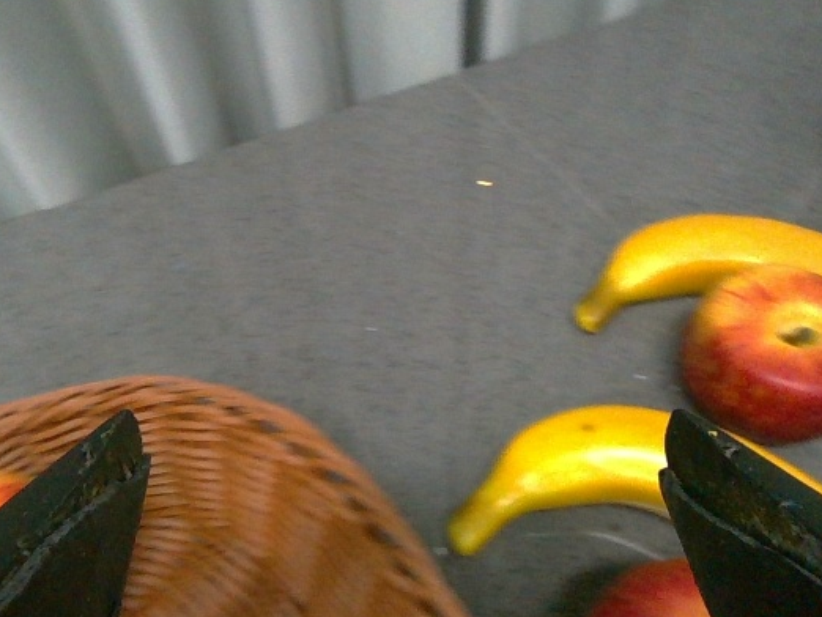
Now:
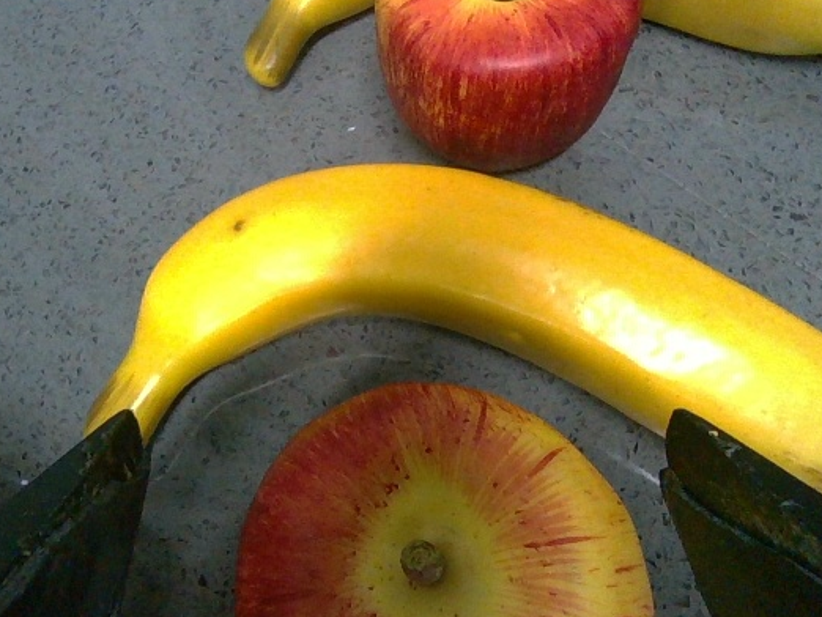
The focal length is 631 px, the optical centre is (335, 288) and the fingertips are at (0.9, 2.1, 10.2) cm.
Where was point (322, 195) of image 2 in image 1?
[649, 426]
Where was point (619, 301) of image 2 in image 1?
out of view
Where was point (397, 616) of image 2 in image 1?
out of view
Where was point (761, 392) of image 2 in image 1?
out of view
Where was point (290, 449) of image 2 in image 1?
[640, 574]
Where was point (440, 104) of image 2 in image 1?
[734, 393]
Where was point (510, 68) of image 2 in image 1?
[791, 387]
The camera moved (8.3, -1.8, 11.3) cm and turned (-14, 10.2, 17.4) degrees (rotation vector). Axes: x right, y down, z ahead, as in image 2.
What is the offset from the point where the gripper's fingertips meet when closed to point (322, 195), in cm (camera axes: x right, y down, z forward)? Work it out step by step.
In image 1: (649, 426)
Lens distortion: small
With the camera's turn undone = (649, 426) rotated by (14, -10.2, -17.4) degrees = (521, 192)
Shift in x = 521 - 322 = 199 px
Pixels from centre = 521 - 335 = 186 px
Depth = (focal length * move right - pixels from centre * move ahead) / shift = (631 * 8.3 - 186 * 11.3) / 199 = (5237.3 - 2101.8) / 199 = 3135.5 / 199 = 15.8 cm
Right of the camera = (x - centre x) * depth / focal length = (322 - 335) * 15.8 / 631 = -0.3 cm
Down from the camera = (y - centre y) * depth / focal length = (195 - 288) * 15.8 / 631 = -2.3 cm
Offset = (right, down, depth) - fingertips = (-0.3, -2.3, 15.8) - (0.9, 2.1, 10.2) = (-1.2, -4.4, 5.6) cm
Would the fingertips close on that exact spot? no
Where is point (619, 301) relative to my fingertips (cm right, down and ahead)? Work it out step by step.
In image 1: out of view, so can't triangulate
Estimated depth ≈ 13.8 cm
Right of the camera = (x - centre x) * depth / focal length = (619 - 335) * 13.8 / 631 = 6.2 cm
Down from the camera = (y - centre y) * depth / focal length = (301 - 288) * 13.8 / 631 = 0.3 cm
Offset = (right, down, depth) - fingertips = (6.2, 0.3, 13.8) - (0.9, 2.1, 10.2) = (5.3, -1.8, 3.6) cm
Would the fingertips close on that exact spot? no
